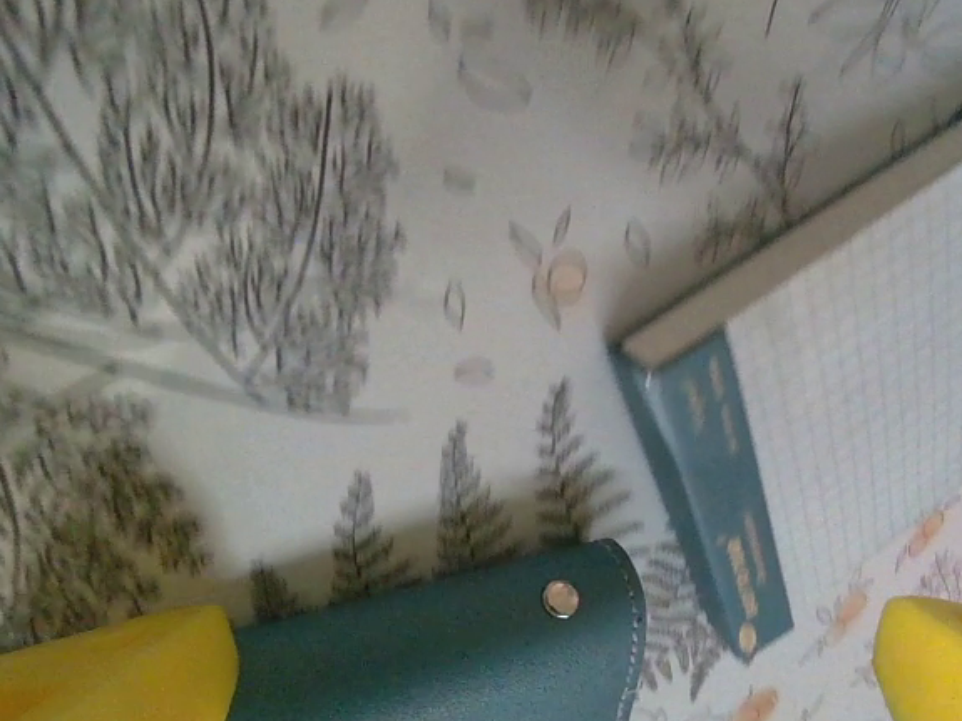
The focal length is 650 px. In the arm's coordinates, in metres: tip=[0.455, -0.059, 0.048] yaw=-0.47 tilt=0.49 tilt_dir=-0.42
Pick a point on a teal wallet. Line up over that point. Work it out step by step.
Teal wallet: pixel (437, 695)
Where the gripper would land: (471, 519)
Gap right in the picture ~ -0.015 m
Gap up in the picture ~ -0.019 m
Picture right, in the arm's axes = (cos(yaw), sin(yaw)) = (cos(-0.47), sin(-0.47)) = (0.892, -0.453)
Picture up, in the arm's axes = (-sin(yaw), cos(yaw)) = (0.453, 0.892)
Move = gap right * picture right + gap up * picture up = -0.015 * (0.892, -0.453) + (-0.019) * (0.453, 0.892) = (-0.022, -0.010) m
Target = tip + move = (0.455, -0.059) + (-0.022, -0.010) = (0.433, -0.069) m
Distance to move = sqrt((-0.022)**2 + (-0.010)**2) = 0.024 m
Lined up before moving (within 0.02 m)? 0.024 >= 0.02, so no
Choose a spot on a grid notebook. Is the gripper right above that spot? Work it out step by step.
Grid notebook: pixel (904, 360)
Where the gripper would land: (471, 519)
Gap right in the picture ~ 0.093 m
Gap up in the picture ~ 0.017 m
Picture right, in the arm's axes = (cos(yaw), sin(yaw)) = (cos(-0.47), sin(-0.47)) = (0.892, -0.453)
Picture up, in the arm's axes = (-sin(yaw), cos(yaw)) = (0.453, 0.892)
Move = gap right * picture right + gap up * picture up = 0.093 * (0.892, -0.453) + 0.017 * (0.453, 0.892) = (0.091, -0.027) m
Target = tip + move = (0.455, -0.059) + (0.091, -0.027) = (0.546, -0.086) m
Distance to move = sqrt(0.091**2 + (-0.027)**2) = 0.095 m
Lined up (within 0.02 m)? 0.095 >= 0.02, so no
